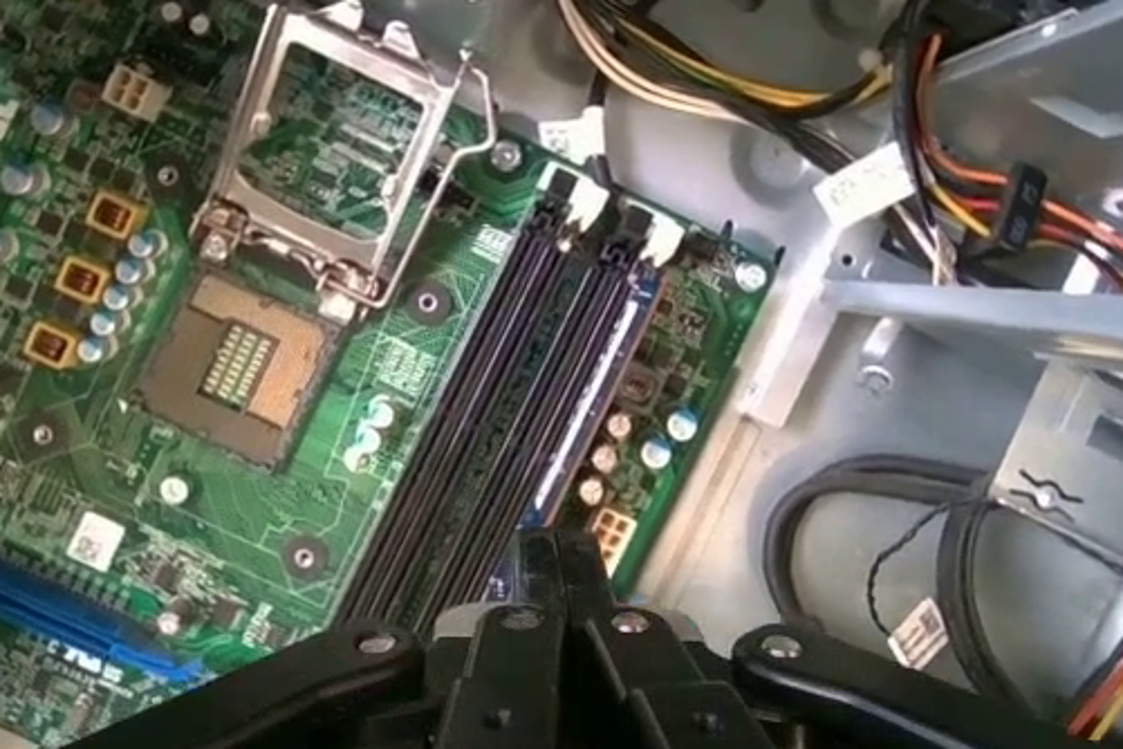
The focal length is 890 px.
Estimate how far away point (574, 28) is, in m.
0.221
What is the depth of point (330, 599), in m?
0.233
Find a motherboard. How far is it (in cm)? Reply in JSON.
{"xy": [202, 350], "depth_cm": 22.8}
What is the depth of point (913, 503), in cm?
25.3
